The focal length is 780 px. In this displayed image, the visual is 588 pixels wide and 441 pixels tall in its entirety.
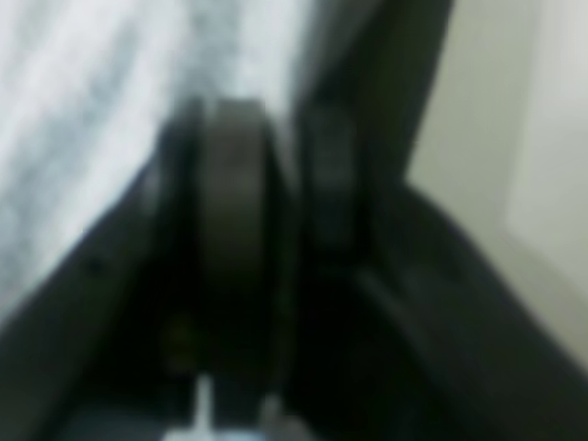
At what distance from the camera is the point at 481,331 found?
7.3 centimetres

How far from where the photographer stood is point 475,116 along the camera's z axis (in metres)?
0.106

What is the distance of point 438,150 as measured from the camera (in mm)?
108

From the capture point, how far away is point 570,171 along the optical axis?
9.9 cm

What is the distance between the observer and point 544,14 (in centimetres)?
10.3

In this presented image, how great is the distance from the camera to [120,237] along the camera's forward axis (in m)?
0.088

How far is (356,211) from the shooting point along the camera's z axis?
0.300 ft

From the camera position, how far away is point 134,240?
8.8cm

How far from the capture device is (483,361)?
69mm

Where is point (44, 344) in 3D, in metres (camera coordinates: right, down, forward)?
(-0.023, 0.011, 0.071)
